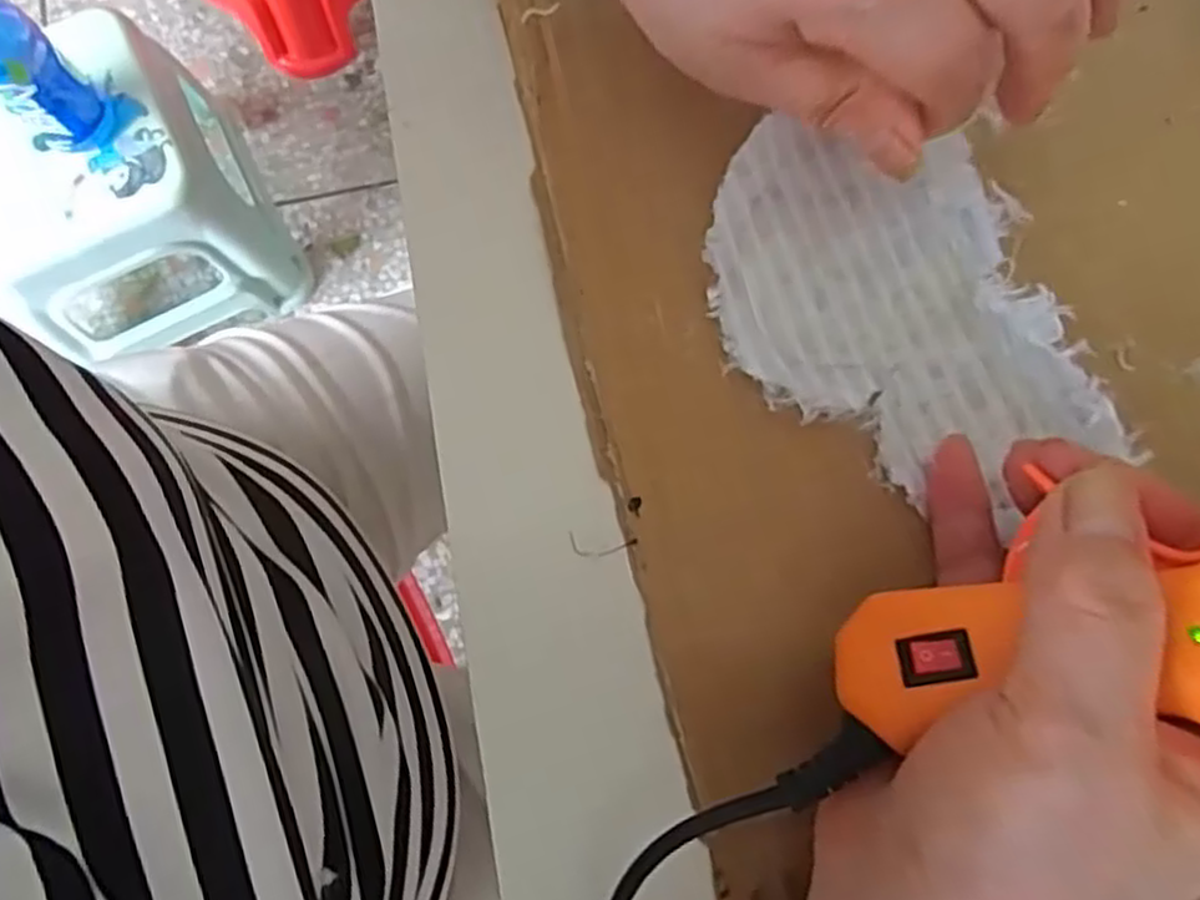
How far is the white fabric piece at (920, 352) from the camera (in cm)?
24.4
